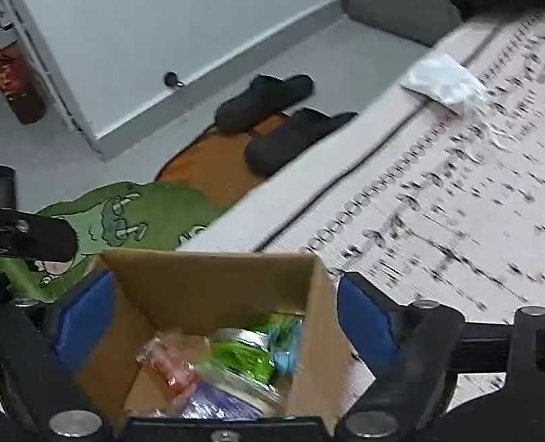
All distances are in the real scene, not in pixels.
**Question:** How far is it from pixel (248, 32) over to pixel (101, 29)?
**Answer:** It's about 460 mm.

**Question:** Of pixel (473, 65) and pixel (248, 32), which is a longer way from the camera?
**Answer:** Pixel (248, 32) is farther.

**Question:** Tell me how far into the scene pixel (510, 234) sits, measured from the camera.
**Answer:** About 350 mm from the camera.

